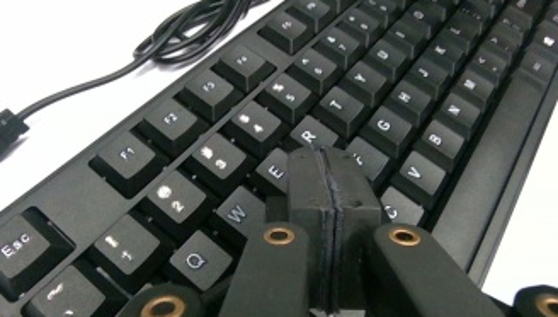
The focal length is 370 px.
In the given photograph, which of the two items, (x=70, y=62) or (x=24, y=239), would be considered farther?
(x=70, y=62)

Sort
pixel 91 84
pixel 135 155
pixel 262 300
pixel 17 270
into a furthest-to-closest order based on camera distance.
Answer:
pixel 91 84
pixel 135 155
pixel 17 270
pixel 262 300

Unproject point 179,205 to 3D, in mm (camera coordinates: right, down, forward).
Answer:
(-30, 14, 112)

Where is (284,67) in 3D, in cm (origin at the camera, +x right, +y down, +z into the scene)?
(0.2, -3.7, 15.1)

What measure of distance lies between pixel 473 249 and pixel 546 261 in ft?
0.138

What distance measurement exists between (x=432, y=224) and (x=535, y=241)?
51 millimetres

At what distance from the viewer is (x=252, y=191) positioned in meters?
0.120

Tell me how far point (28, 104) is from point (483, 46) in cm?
20.1

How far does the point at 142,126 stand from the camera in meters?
0.127

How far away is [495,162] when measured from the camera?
13.9 centimetres

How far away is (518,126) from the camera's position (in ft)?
0.491

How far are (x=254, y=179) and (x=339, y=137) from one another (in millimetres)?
37

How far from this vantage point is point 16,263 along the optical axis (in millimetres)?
98

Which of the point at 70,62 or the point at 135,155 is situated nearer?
the point at 135,155

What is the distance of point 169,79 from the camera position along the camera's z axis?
6.42 inches

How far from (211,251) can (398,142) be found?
77 mm

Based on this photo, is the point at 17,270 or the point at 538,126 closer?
the point at 17,270

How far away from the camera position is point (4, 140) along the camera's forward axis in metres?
0.131

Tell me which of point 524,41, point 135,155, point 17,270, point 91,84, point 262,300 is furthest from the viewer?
point 524,41

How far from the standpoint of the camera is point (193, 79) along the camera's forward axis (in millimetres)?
137

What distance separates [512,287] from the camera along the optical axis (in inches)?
5.15

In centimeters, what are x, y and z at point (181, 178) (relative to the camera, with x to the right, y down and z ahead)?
(-3.1, 0.6, 11.7)
